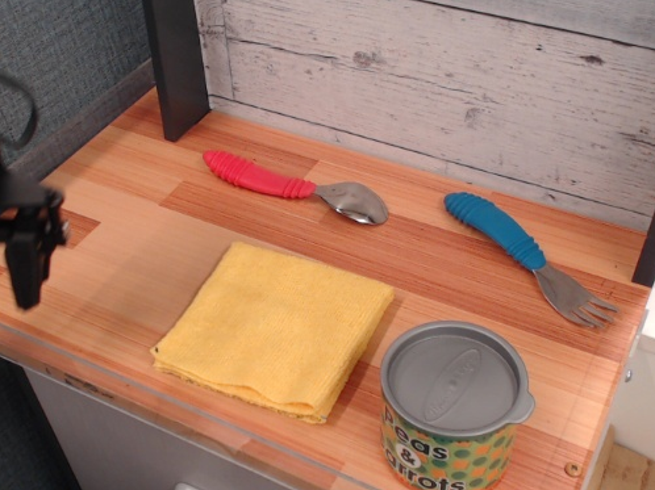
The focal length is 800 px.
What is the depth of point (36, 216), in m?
0.39
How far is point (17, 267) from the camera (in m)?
0.39
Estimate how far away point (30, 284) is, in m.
0.40
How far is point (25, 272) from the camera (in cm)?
39.7
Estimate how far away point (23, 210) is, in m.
0.39
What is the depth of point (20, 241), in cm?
38.4
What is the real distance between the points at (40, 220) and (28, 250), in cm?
1.6
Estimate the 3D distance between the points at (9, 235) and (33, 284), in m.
0.03
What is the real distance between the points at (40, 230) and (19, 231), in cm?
1.1
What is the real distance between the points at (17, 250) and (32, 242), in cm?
0.9
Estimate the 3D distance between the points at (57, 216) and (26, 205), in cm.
1.6
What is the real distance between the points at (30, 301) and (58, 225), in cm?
4.7
